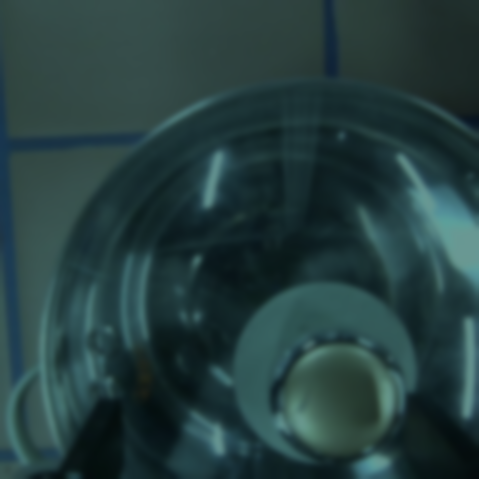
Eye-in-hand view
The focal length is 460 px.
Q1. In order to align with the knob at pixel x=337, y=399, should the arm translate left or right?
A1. right

